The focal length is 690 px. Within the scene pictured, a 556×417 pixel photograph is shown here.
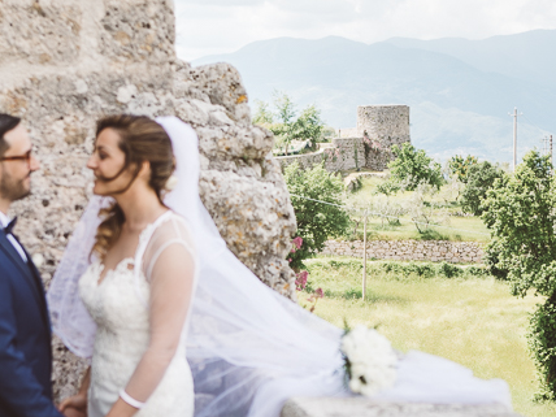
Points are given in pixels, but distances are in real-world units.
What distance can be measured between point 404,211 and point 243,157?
107 feet

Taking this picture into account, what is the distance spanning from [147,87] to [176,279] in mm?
796

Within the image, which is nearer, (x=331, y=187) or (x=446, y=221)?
(x=331, y=187)

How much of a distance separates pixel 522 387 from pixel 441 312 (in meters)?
4.60

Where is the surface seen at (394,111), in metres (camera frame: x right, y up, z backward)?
(7.34, 6.15, -43.43)

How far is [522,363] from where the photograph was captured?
25.1 m

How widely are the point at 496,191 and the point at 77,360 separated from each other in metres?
21.5

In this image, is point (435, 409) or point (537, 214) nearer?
point (435, 409)

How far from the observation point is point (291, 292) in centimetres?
265

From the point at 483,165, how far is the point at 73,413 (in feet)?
125

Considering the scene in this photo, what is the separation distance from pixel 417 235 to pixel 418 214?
2.17 m

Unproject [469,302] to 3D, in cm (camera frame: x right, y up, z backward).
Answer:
(785, -382, -2839)

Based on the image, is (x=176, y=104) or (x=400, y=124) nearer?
(x=176, y=104)

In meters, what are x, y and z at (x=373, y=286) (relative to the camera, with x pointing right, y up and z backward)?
(4.10, -3.33, -29.83)

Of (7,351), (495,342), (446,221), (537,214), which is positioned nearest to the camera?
(7,351)

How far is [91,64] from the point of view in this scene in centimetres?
229

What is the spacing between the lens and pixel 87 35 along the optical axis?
227 cm

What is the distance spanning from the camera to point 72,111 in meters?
2.30

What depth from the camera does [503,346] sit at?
83.4 ft

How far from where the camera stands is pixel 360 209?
30.5 m

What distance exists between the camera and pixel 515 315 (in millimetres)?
27158

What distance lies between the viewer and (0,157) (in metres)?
1.79

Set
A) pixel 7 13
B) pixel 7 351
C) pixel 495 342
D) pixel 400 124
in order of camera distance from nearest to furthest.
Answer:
pixel 7 351, pixel 7 13, pixel 495 342, pixel 400 124
